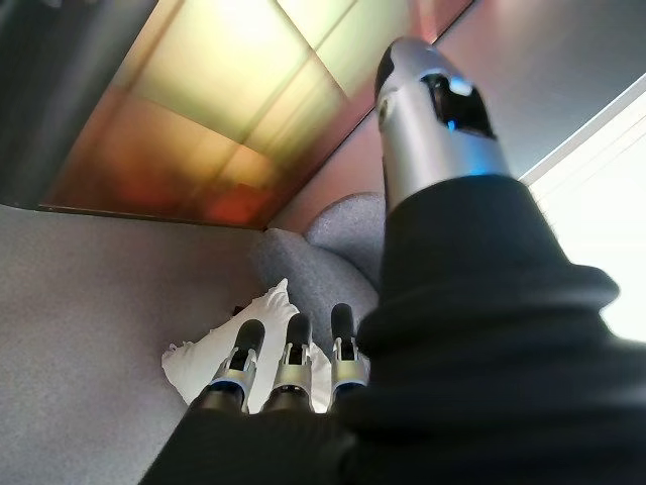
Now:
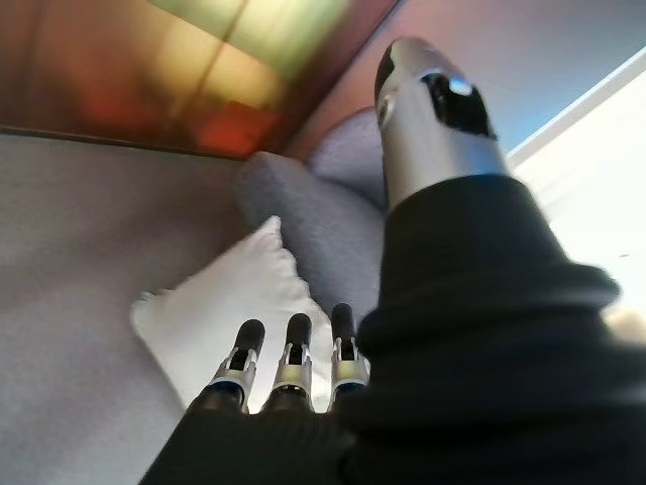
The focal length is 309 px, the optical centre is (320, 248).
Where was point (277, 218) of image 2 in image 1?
[285, 280]
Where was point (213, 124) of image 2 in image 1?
[222, 201]
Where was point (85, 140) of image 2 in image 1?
[120, 216]
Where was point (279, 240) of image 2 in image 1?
[287, 298]
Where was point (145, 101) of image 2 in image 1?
[173, 186]
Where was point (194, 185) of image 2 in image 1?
[205, 252]
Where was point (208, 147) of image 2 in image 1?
[215, 219]
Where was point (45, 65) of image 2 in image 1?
[105, 161]
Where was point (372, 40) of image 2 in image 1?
[351, 139]
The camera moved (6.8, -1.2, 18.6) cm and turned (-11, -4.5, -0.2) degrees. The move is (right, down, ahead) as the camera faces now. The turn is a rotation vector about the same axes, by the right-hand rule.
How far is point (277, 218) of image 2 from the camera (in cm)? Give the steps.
Same point in image 1: (285, 280)
Lens distortion: small
With the camera's turn undone = (285, 280) rotated by (11, 4.5, 0.2) degrees = (310, 220)
Parallax in x = 310 − 277 = 33 px
Pixels from centre = 310 − 320 = -10 px
Depth = (focal length × move right − pixels from centre × move ahead) / parallax = (309 × 6.8 − (-10) × 18.6) / 33 = (2101.2 − (-186)) / 33 = 2287.2 / 33 = 69.3 cm
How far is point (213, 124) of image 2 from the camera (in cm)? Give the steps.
Same point in image 1: (222, 201)
Lens distortion: small
With the camera's turn undone = (222, 201) rotated by (11, 4.5, 0.2) degrees = (244, 139)
Parallax in x = 244 − 213 = 31 px
Pixels from centre = 244 − 320 = -76 px
Depth = (focal length × move right − pixels from centre × move ahead) / parallax = (309 × 6.8 − (-76) × 18.6) / 31 = (2101.2 − (-1413.6)) / 31 = 3514.8 / 31 = 113.4 cm
